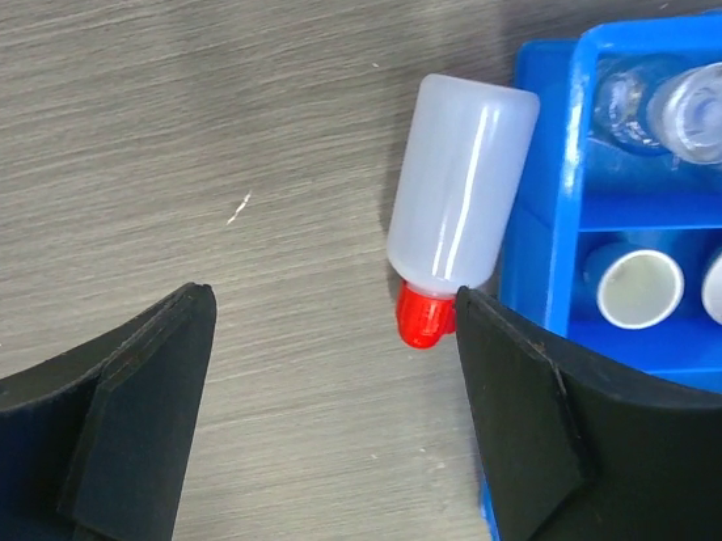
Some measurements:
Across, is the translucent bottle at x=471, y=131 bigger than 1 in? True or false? True.
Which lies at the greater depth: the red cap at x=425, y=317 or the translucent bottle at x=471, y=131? The red cap.
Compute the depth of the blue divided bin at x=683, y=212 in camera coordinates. 26.2 cm.
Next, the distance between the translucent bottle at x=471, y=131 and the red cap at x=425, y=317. 10.5 cm.
